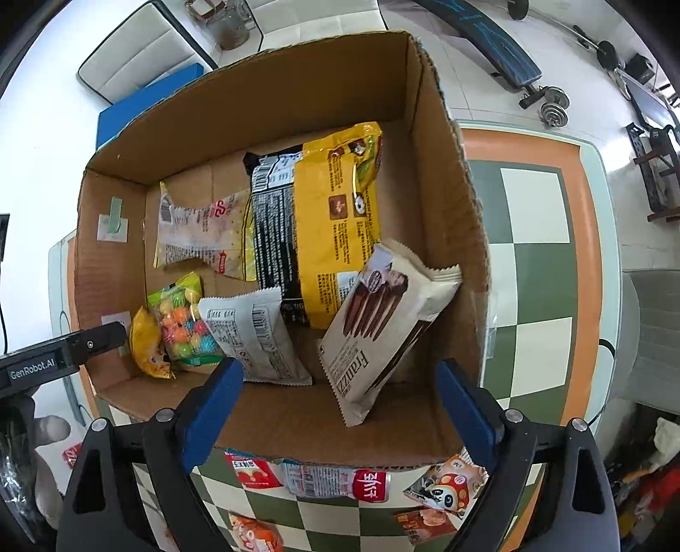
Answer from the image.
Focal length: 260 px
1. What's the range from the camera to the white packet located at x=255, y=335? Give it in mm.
approximately 182 millimeters
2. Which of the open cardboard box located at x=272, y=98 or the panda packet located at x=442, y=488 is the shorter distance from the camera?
the open cardboard box
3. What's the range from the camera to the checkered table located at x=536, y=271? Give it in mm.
approximately 185 millimeters
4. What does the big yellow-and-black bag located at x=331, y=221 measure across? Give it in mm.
approximately 94 millimeters
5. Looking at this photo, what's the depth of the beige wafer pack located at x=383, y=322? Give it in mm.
approximately 142 millimeters
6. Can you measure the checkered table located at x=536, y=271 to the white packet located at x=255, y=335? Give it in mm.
approximately 242 millimeters
